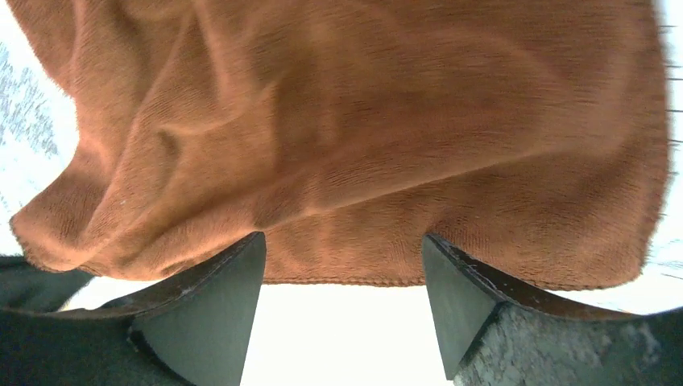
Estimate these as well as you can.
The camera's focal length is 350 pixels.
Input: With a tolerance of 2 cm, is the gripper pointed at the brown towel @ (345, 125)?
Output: nope
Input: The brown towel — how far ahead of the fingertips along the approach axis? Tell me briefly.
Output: About 2.9 cm.
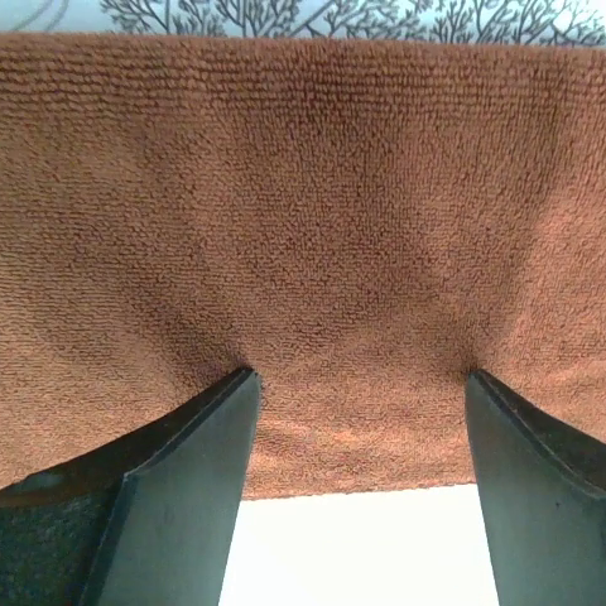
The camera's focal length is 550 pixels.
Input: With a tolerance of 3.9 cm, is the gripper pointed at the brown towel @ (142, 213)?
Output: nope
